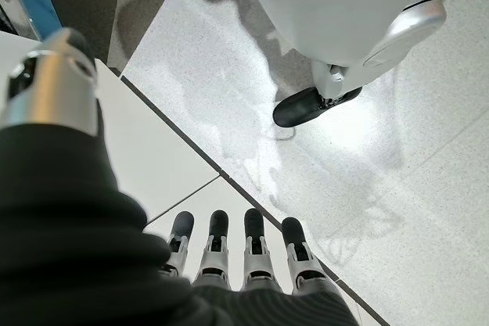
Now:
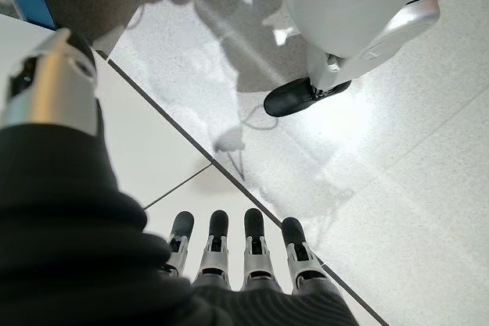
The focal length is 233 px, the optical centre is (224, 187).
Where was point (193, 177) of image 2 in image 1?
[202, 188]
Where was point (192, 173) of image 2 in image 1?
[200, 184]
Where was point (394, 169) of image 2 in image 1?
[412, 178]
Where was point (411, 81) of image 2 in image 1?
[427, 88]
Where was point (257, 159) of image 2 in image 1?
[267, 170]
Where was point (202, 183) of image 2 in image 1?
[210, 194]
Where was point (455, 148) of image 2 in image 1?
[477, 156]
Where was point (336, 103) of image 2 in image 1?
[347, 112]
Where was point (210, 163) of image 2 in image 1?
[218, 175]
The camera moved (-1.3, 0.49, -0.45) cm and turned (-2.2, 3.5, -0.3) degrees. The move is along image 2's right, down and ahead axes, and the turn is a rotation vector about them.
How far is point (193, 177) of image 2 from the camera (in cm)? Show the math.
Match in image 1: (202, 188)
Lens distortion: small
With the camera's turn undone = (202, 188) rotated by (2.2, -3.5, 0.3) degrees = (188, 179)
Shift in x = 188 − 193 = -5 px, too small to triangulate
Depth ≈ 40.7 cm
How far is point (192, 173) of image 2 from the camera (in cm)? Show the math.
Match in image 1: (200, 184)
Lens distortion: small
With the camera's turn undone = (200, 184) rotated by (2.2, -3.5, 0.3) degrees = (186, 175)
Shift in x = 186 − 192 = -6 px, too small to triangulate
Depth ≈ 41.4 cm
